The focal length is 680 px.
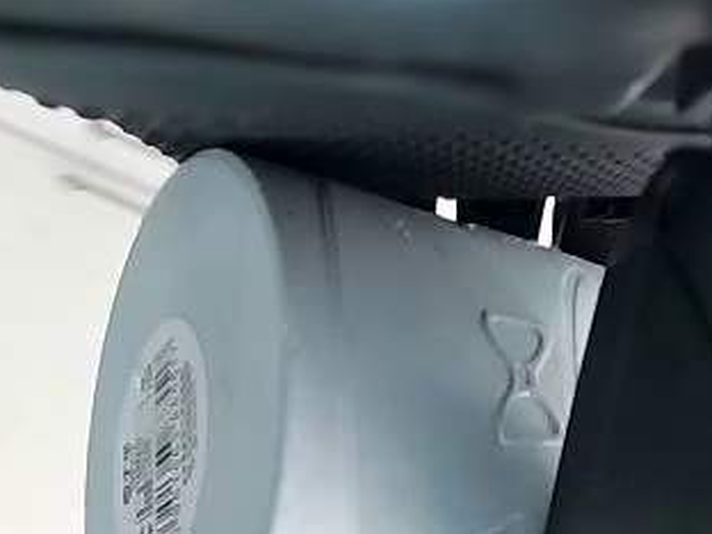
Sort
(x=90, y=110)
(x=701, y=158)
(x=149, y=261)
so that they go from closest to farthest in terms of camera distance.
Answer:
1. (x=701, y=158)
2. (x=90, y=110)
3. (x=149, y=261)

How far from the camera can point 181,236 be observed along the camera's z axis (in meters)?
0.091

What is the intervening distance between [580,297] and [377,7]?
0.154 feet

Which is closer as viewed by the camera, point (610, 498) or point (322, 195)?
point (610, 498)

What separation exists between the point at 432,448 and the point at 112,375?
5.5cm

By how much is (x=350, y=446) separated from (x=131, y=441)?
0.040 m

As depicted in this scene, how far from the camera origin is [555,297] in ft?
0.269

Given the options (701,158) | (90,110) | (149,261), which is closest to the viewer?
(701,158)

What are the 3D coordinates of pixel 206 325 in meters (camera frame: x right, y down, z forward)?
(-0.017, 0.007, 0.081)

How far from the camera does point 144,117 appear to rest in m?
0.074

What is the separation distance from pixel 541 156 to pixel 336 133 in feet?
0.070

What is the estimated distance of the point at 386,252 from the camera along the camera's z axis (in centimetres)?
7.7

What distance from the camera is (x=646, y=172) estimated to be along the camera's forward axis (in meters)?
0.071

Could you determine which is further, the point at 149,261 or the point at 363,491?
the point at 149,261

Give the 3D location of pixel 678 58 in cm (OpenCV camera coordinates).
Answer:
(2.4, -1.5, 5.1)

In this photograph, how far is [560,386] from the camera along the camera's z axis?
7.6 centimetres

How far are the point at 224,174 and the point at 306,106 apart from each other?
0.83 inches

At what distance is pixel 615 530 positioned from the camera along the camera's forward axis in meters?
0.056

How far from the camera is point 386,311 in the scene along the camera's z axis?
0.073 m

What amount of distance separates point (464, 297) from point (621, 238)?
0.022 m

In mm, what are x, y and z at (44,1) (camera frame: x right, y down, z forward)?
(-22, -19, 58)

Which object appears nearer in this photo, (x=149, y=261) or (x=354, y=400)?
(x=354, y=400)

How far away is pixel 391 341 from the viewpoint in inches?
2.81
